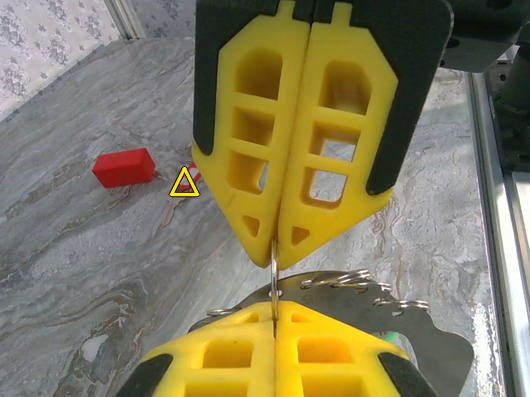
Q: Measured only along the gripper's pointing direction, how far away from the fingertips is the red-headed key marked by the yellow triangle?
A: About 27.4 cm.
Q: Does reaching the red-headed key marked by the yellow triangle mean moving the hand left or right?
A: The answer is left.
